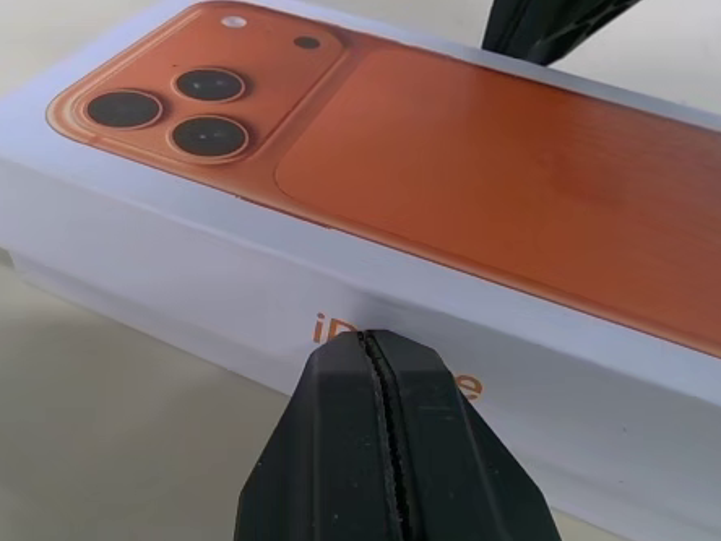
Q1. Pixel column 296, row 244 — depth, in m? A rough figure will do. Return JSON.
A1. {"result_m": 0.10}

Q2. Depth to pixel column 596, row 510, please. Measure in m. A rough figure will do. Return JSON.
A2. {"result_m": 0.11}

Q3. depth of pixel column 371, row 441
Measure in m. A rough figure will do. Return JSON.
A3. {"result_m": 0.07}

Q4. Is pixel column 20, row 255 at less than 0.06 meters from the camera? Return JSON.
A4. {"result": false}

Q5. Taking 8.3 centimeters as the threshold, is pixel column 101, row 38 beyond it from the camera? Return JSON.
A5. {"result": true}

